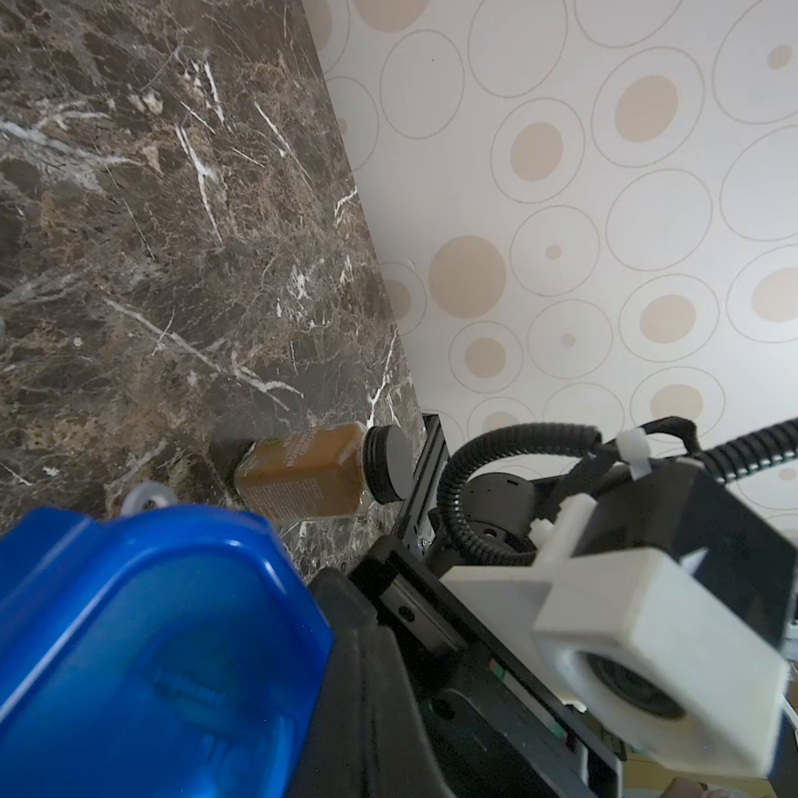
What forward advance puts the fingertips level with the dark lid? Tell me briefly. 0.147 m ahead.
Tell me which way, left or right, the TCP should go for the dark lid. Tell me briefly. right
From the fingertips, how far forward (along the gripper axis) is the brown jar? Tell me briefly. Estimated 0.153 m.
What's the horizontal offset of the brown jar from the tool tip in this view? Tell me briefly. Estimate: 0.031 m left.
